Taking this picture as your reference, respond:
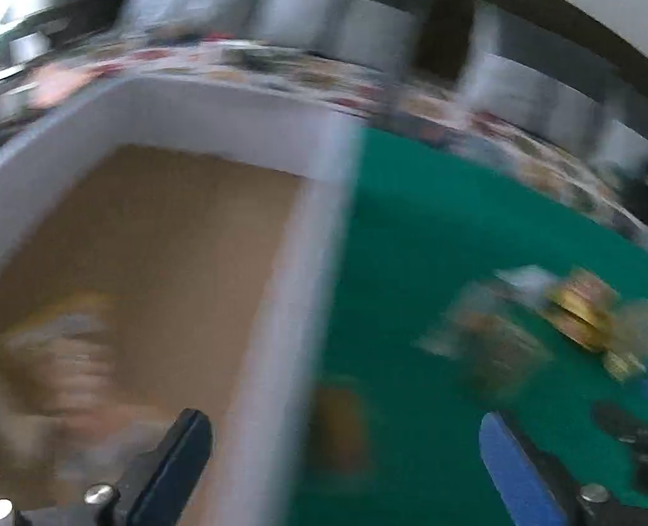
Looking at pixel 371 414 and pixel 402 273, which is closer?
pixel 371 414

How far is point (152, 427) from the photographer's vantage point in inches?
9.04

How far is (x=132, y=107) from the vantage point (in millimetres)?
445

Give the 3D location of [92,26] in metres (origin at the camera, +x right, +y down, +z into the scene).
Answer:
(-0.954, -1.010, 1.170)

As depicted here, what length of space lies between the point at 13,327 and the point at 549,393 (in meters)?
0.50

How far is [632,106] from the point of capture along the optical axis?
43.50 inches

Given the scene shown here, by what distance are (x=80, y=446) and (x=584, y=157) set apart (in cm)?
168.5

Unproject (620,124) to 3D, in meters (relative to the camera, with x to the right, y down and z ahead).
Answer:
(1.154, -0.596, 1.139)

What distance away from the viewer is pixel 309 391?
0.28 metres

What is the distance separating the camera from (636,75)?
1.10 metres

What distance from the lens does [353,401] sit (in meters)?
0.28

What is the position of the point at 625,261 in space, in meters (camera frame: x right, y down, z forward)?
(0.576, -0.021, 0.584)

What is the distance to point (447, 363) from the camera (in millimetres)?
326

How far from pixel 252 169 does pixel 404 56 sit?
104.0 centimetres

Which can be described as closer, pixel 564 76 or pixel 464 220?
pixel 464 220

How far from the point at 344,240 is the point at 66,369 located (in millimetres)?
297

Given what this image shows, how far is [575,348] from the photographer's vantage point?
0.38 m

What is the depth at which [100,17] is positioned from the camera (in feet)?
3.89

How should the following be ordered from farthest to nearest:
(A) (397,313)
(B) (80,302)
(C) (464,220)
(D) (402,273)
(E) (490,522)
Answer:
1. (C) (464,220)
2. (D) (402,273)
3. (A) (397,313)
4. (B) (80,302)
5. (E) (490,522)

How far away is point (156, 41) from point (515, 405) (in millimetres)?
1411

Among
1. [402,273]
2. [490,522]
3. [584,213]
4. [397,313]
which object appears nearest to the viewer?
[490,522]

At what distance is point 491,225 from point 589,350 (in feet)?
0.73

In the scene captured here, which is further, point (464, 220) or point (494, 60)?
point (494, 60)
